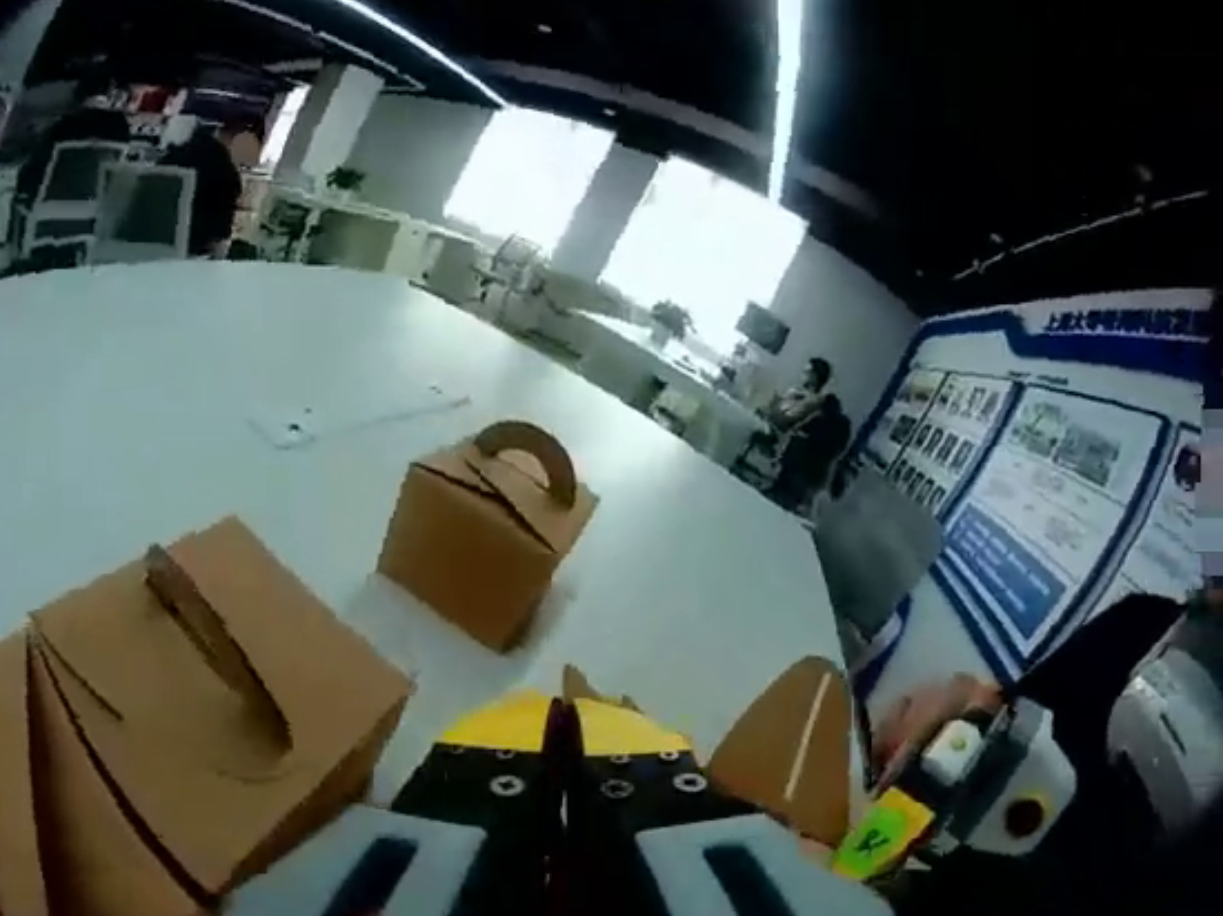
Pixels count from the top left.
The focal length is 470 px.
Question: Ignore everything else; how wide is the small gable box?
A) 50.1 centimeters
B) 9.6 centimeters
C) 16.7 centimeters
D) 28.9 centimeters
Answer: B)

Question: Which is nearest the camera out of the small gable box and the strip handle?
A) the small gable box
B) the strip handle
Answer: B)

